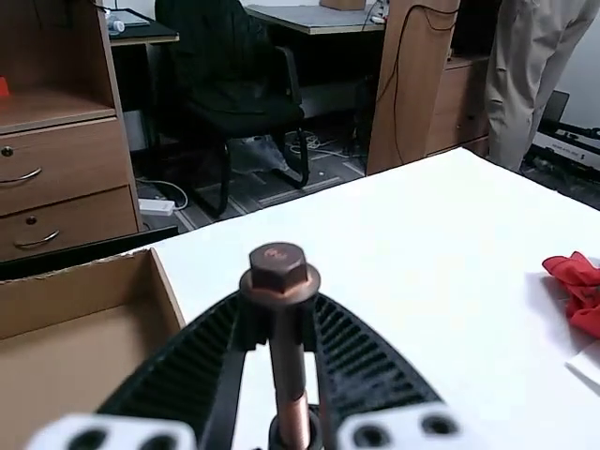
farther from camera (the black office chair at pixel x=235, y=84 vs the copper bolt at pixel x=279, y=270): black office chair
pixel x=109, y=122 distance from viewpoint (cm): 101.9
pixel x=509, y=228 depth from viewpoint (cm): 50.2
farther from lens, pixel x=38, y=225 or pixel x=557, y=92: pixel x=557, y=92
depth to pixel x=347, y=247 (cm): 45.6
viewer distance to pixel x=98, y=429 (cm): 7.3
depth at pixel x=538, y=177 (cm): 222.4
